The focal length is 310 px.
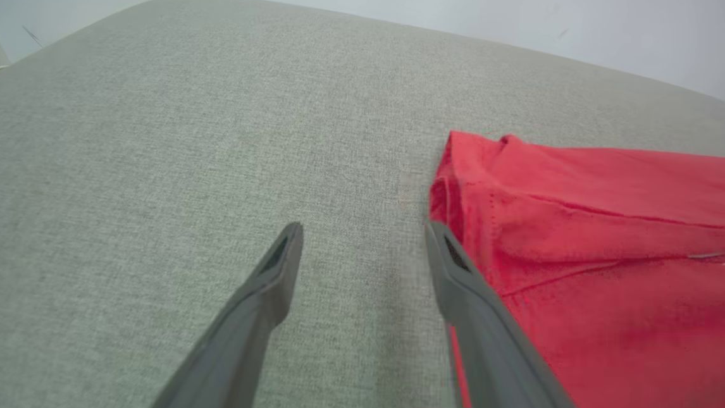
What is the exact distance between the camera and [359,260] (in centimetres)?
13.5

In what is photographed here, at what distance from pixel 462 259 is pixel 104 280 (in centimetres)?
13.4

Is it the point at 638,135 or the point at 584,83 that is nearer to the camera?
the point at 638,135

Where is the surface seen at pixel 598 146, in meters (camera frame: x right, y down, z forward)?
(0.158, -0.039, 0.205)

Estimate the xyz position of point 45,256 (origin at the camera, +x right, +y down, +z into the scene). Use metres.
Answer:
(-0.130, 0.022, 0.119)

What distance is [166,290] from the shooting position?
0.12 m

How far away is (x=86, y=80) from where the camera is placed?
7.58 inches

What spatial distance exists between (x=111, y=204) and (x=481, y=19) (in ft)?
1.85

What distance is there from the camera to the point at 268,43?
0.25 metres

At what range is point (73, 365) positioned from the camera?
102 millimetres

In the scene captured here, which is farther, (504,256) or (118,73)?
(118,73)

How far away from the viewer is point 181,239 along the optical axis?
131 mm

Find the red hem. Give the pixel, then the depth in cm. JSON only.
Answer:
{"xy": [462, 191], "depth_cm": 14.9}

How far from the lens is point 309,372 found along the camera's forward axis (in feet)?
0.37

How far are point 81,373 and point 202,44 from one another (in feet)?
0.76

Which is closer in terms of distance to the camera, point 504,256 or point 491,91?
point 504,256

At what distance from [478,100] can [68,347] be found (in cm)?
25.5

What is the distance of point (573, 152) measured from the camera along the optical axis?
0.19m
